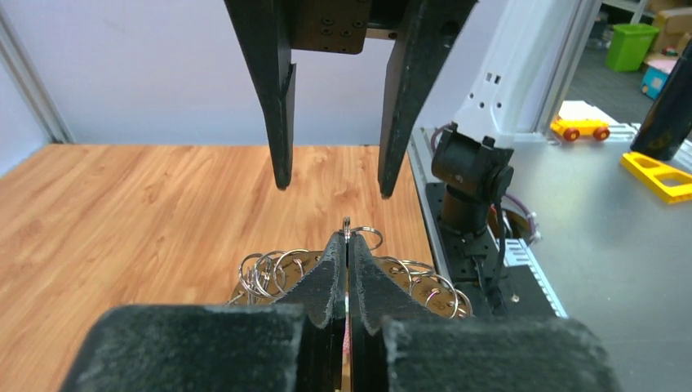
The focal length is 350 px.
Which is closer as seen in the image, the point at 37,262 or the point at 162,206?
the point at 37,262

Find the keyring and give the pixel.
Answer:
(274, 269)

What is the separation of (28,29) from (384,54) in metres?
0.639

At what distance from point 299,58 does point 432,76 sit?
577 millimetres

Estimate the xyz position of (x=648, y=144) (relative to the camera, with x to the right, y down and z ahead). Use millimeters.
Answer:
(558, -102, 658)

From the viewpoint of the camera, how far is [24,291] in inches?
16.24

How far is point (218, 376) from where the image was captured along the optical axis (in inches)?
1.17

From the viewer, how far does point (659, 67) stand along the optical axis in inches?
118.90

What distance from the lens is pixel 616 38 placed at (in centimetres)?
337.9

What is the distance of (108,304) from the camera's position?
400 mm

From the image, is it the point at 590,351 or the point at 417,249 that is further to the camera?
the point at 417,249

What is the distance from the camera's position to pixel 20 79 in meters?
0.654

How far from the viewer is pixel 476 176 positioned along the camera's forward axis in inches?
15.82

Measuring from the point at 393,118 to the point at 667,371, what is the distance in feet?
1.326

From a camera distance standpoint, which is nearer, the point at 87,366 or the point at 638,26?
the point at 87,366

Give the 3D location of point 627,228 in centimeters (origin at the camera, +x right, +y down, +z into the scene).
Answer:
(40.1, 4.2, 50.8)

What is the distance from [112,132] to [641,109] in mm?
3459

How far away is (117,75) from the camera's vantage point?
2.219ft
